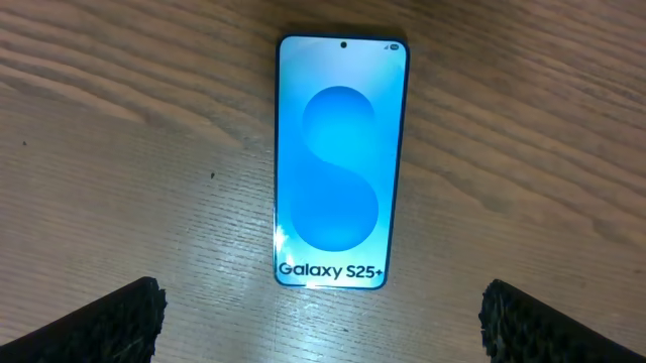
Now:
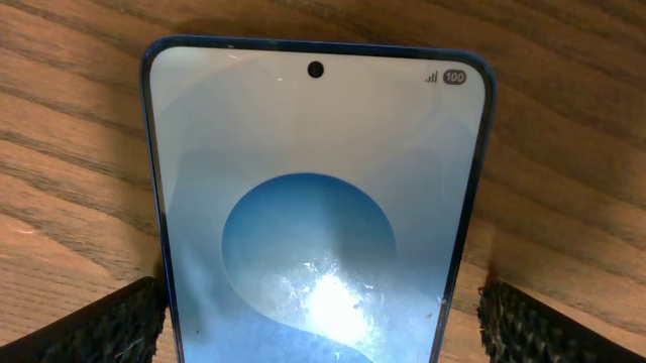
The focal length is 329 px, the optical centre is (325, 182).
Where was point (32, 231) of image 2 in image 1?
[209, 122]
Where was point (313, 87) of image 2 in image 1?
[343, 51]
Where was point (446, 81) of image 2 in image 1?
[391, 48]
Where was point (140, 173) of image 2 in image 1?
[266, 95]
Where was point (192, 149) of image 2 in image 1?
[294, 77]
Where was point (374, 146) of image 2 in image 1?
[366, 75]
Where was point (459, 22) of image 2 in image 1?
[396, 29]
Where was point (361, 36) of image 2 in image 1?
[359, 34]
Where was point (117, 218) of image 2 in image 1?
[251, 116]
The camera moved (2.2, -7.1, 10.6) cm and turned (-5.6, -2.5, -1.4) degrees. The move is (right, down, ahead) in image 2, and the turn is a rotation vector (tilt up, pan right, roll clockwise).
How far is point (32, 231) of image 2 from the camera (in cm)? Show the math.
Same point in image 1: (209, 122)
Lens distortion: small
Corrected for the turn = (209, 122) rotated by (5.6, 2.5, 1.4) degrees = (224, 86)
Parallax in x = 224 - 32 = 192 px
Pixels from centre = 224 - 325 = -101 px
Depth = (focal length * move right - pixels from centre * move ahead) / parallax = (329 * 2.2 - (-101) * 10.6) / 192 = (723.8 - (-1070.6)) / 192 = 1794.4 / 192 = 9.3 cm
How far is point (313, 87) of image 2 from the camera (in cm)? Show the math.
Same point in image 1: (343, 51)
Lens distortion: small
Corrected for the turn = (343, 51) rotated by (5.6, 2.5, 1.4) degrees = (362, 12)
Parallax in y = 12 - 87 = -75 px
Pixels from centre = 12 - 182 = -170 px
Depth = (focal length * move down - pixels from centre * move ahead) / parallax = (329 * (-7.1) - (-170) * 10.6) / (-75) = (-2335.9 - (-1802)) / (-75) = -533.9 / (-75) = 7.1 cm
